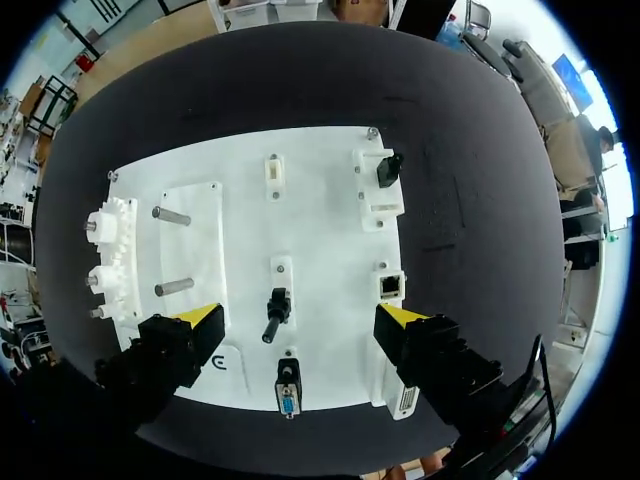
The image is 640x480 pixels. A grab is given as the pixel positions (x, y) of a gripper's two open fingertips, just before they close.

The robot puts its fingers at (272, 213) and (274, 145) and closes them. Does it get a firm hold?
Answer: Yes

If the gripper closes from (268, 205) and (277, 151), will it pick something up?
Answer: Yes

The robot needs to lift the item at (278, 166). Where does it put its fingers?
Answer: [[253, 179], [297, 179]]

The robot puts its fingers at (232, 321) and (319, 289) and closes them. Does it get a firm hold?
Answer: Yes

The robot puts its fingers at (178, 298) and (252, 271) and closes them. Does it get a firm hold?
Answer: No

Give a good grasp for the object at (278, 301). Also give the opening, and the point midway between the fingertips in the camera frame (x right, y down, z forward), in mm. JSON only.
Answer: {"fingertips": [[250, 309], [305, 307]], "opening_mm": 32, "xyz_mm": [-18, 43, 116]}

